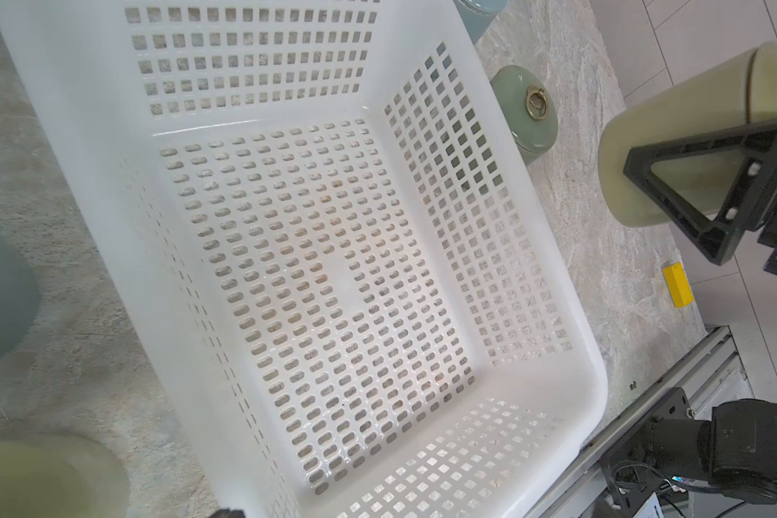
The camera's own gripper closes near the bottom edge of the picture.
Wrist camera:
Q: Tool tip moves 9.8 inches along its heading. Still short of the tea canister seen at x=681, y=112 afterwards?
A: No.
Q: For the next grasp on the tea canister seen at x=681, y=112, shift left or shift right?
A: Right.
